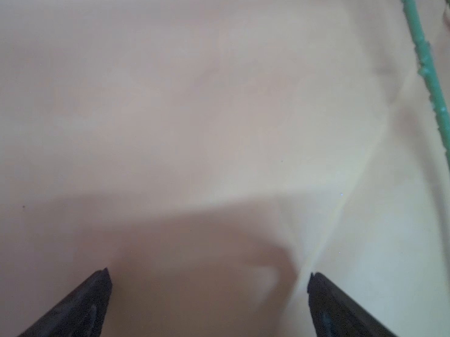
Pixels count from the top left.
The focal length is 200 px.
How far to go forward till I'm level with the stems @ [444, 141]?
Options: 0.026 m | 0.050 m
0.050 m
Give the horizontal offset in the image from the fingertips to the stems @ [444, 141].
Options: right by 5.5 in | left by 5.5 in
right by 5.5 in
